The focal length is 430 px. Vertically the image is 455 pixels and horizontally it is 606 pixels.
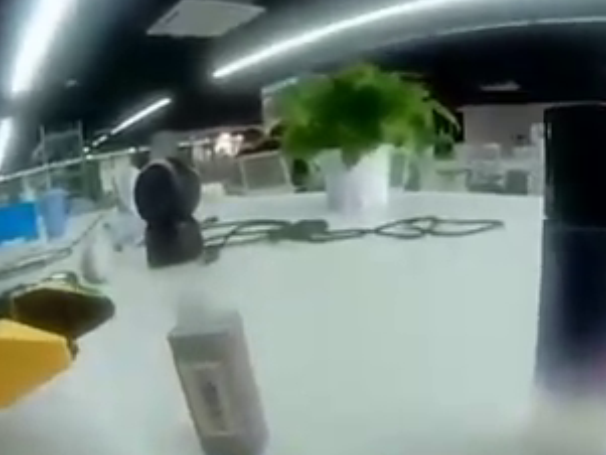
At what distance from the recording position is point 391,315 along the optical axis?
283mm

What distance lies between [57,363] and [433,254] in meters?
0.397

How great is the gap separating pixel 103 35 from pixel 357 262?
4404mm

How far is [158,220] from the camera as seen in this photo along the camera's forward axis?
0.542m

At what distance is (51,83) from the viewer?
4360 millimetres

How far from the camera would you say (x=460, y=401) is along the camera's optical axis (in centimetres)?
16.5

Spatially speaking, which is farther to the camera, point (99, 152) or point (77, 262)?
point (99, 152)

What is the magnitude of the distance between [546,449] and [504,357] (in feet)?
0.269

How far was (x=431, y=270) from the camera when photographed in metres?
0.382

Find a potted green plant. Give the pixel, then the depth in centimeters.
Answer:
[361, 135], 78.2 centimeters

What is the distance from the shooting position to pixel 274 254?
530 mm

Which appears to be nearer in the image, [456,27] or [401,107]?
[401,107]

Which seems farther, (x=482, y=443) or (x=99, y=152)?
(x=99, y=152)

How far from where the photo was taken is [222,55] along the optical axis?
479.0cm

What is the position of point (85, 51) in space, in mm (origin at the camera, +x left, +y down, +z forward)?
(2401, -1955, 3908)

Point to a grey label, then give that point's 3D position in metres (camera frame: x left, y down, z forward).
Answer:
[216, 387], at (0.032, 0.055, 0.142)

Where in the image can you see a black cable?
(349, 228)

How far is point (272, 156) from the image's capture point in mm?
3428

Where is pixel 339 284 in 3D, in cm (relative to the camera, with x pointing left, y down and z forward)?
(-3.1, 5.0, 36.8)

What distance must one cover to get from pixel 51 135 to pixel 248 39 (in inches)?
108.98
